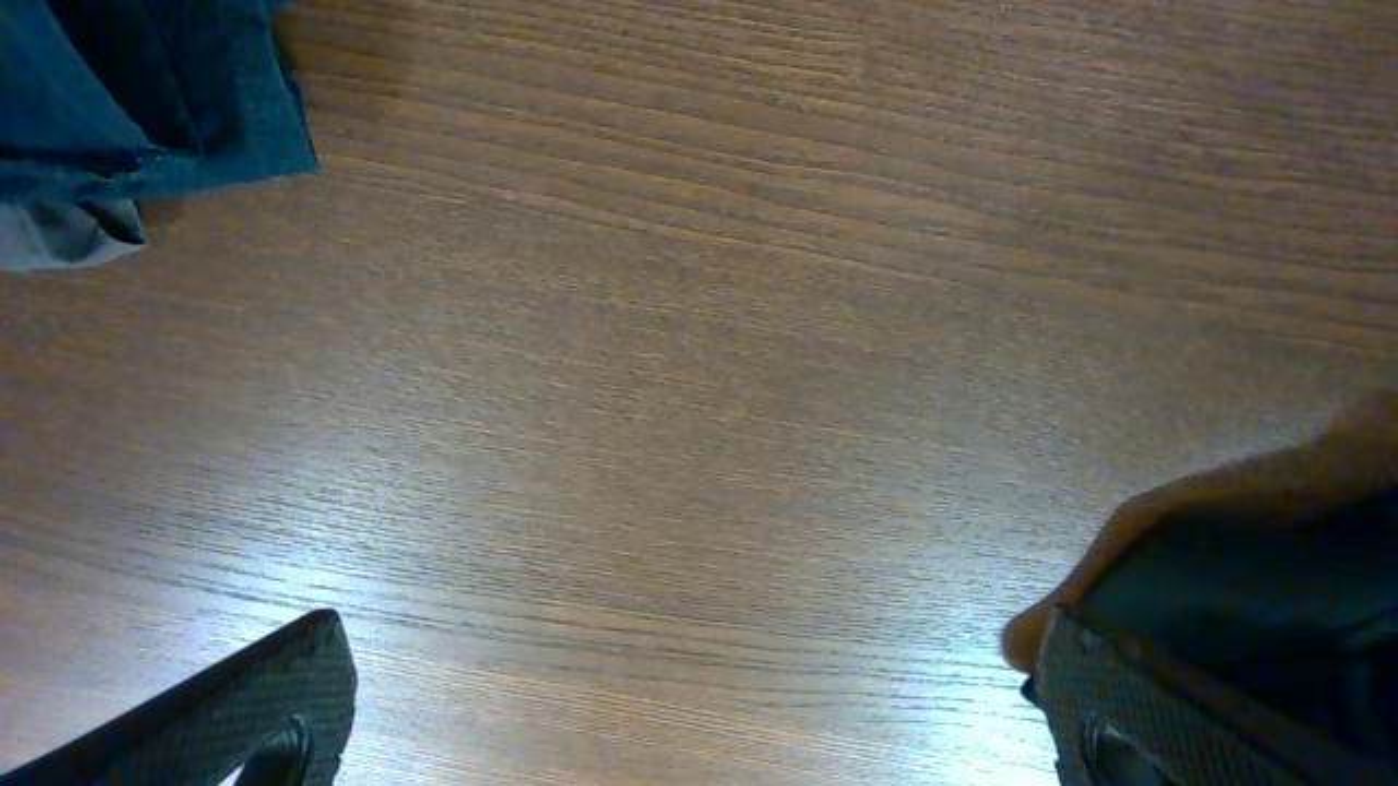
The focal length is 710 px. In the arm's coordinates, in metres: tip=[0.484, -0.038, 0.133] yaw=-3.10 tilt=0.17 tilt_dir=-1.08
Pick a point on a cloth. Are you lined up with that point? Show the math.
Cloth: at (153, 112)
Going straight down, the gripper lands at: (729, 368)
Offset right in the image ≈ -0.146 m
Offset up in the image ≈ 0.074 m
Image right, in the arm's axes = (cos(yaw), sin(yaw)) = (cos(-3.10), sin(-3.10)) = (-0.999, -0.042)
Image up, in the arm's axes = (-sin(yaw), cos(yaw)) = (0.042, -0.999)
Move = offset right · image right + offset up · image up = -0.146 · (-0.999, -0.042) + 0.074 · (0.042, -0.999) = (0.149, -0.068) m
New position = tip + move = (0.484, -0.038) + (0.149, -0.068) = (0.633, -0.106) m
Distance to move = √(0.149² + (-0.068)²) = 0.164 m
Lined up (within 0.02 m)? 0.164 ≥ 0.02, so no
